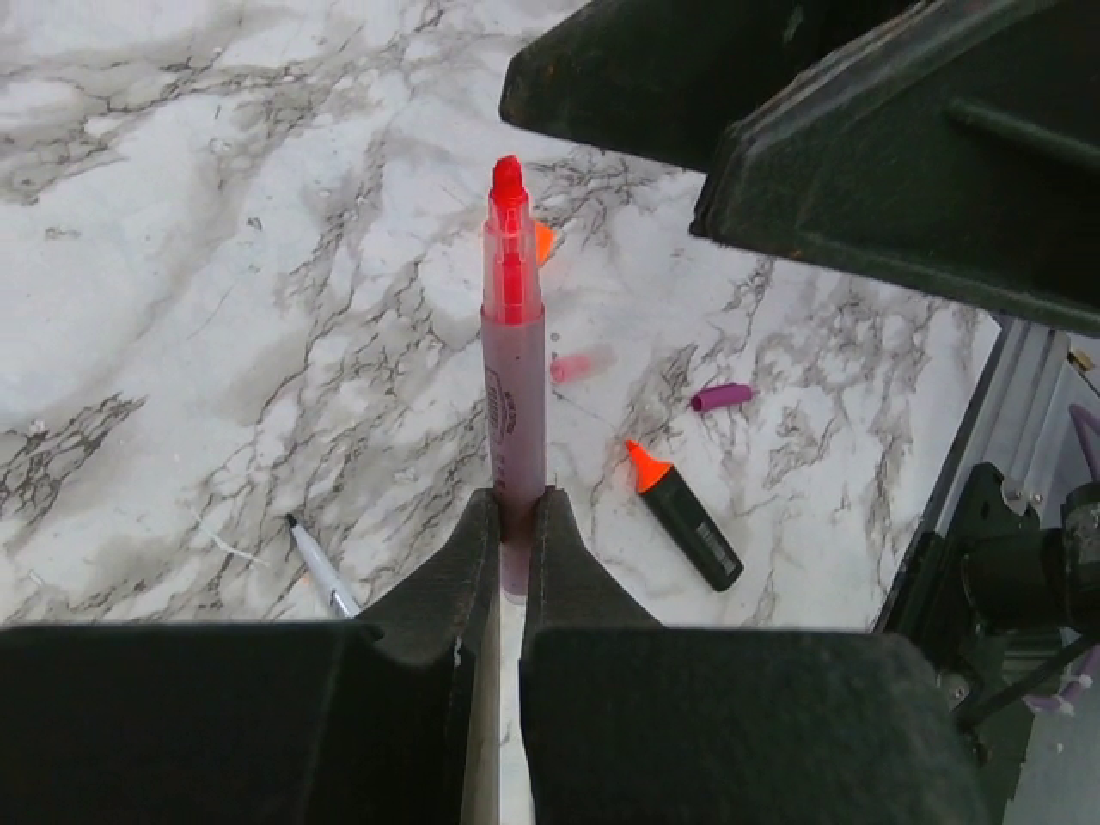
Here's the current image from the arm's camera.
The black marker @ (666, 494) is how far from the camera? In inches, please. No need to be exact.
15
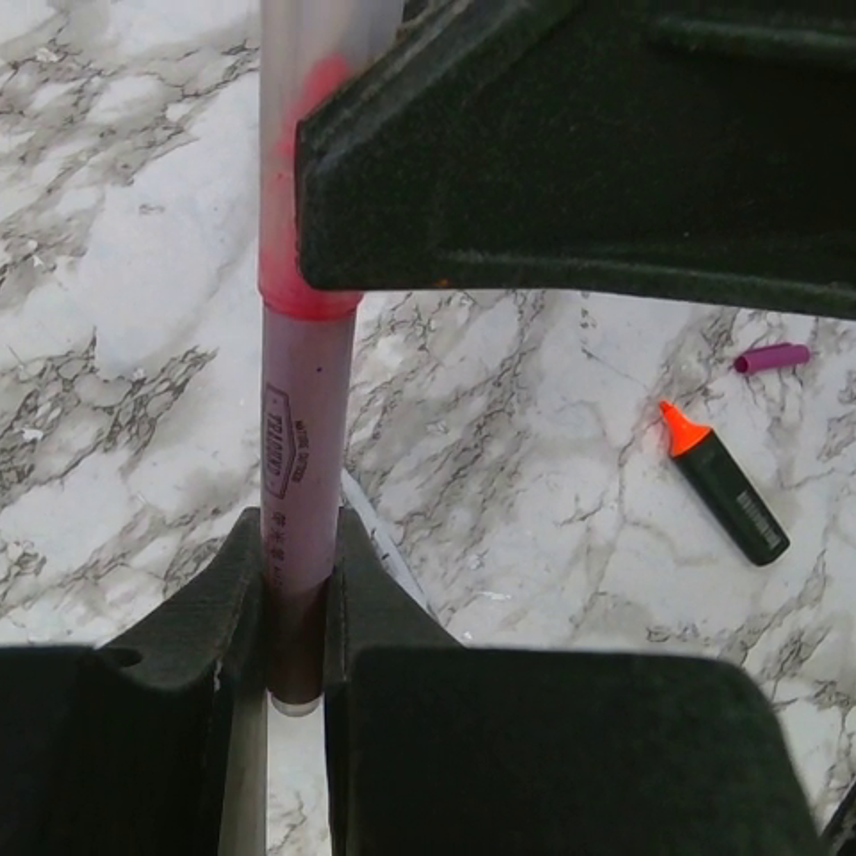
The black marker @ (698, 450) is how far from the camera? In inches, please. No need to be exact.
14
